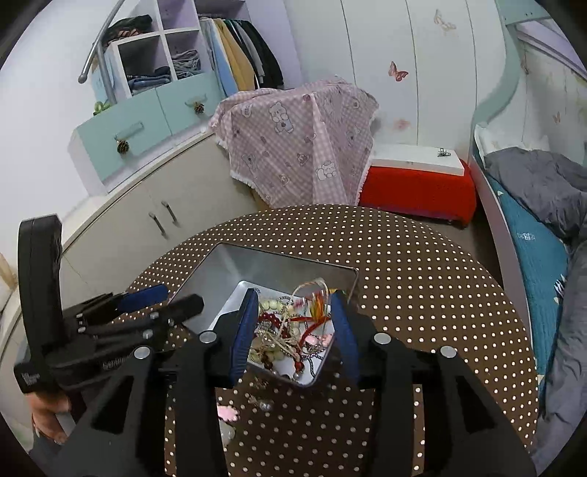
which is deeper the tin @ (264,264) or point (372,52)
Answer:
Point (372,52).
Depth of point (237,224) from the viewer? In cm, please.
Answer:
36.3 centimeters.
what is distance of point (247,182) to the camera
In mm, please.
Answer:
1068 millimeters.
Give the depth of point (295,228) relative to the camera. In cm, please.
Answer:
32.3 centimeters.
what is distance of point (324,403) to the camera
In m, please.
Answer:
0.147 meters.
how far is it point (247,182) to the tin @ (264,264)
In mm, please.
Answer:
924 millimeters.
